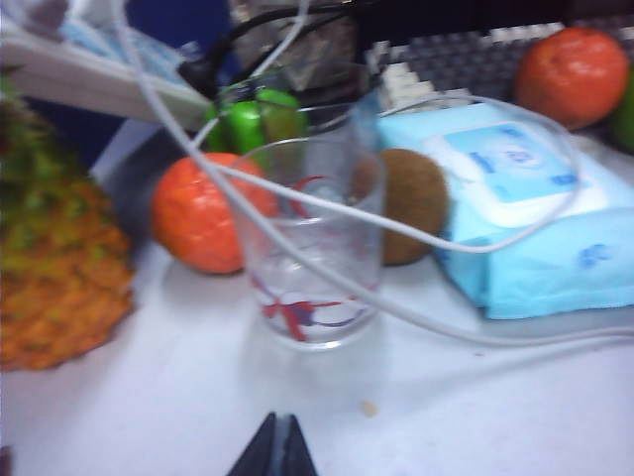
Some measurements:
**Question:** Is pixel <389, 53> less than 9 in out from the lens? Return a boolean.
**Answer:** False

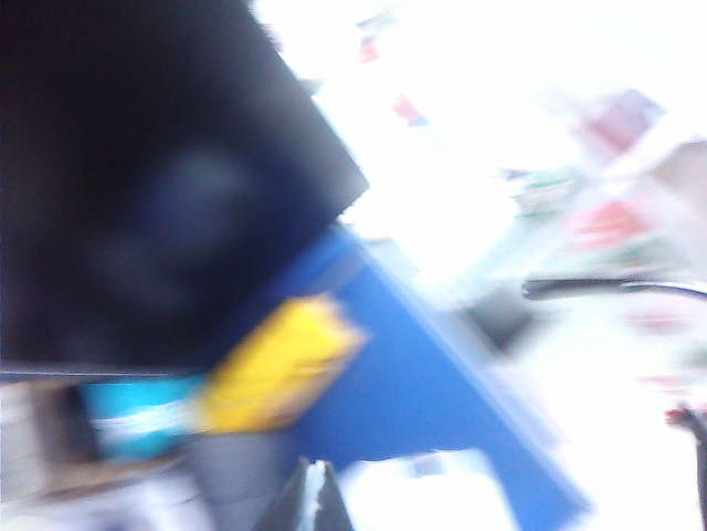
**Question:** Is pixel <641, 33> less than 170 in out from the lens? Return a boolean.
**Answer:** True

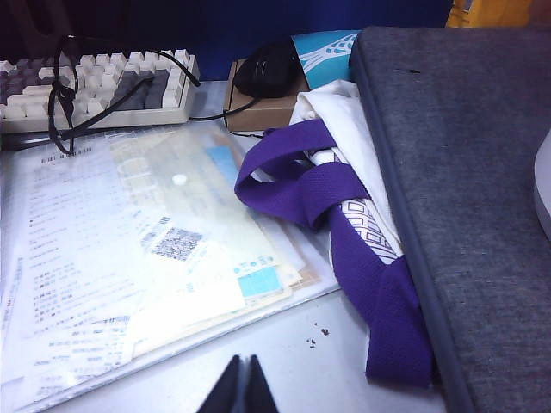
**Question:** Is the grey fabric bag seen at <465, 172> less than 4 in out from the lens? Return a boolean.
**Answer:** False

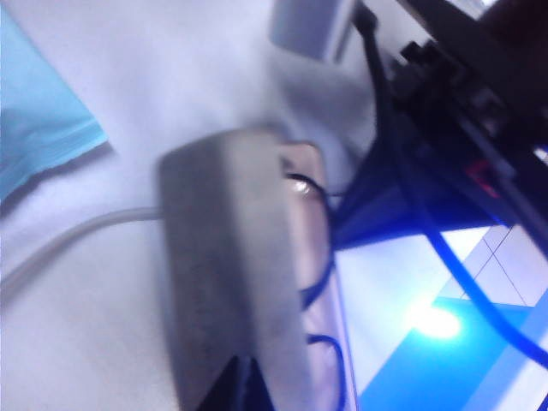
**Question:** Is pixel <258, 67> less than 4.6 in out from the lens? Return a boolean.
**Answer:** False

